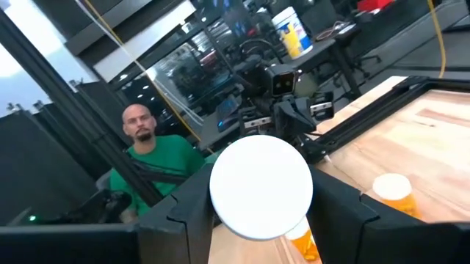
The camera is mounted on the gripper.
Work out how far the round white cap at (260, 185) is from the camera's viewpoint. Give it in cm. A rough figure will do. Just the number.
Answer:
8
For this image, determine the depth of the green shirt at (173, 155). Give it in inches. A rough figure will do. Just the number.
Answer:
55
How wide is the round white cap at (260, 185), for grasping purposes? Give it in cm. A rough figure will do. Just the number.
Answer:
3
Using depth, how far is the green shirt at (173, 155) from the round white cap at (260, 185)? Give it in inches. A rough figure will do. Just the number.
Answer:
54
